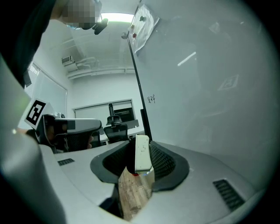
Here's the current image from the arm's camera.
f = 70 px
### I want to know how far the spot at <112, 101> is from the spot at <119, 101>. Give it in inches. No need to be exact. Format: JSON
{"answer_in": 10}

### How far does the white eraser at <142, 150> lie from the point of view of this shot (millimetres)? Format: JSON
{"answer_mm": 93}

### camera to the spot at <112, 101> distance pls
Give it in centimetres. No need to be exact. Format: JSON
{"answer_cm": 221}

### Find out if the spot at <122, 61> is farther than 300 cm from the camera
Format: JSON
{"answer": false}

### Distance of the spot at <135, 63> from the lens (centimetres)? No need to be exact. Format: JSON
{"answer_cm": 30}

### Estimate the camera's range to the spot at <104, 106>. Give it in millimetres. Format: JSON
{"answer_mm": 2159}

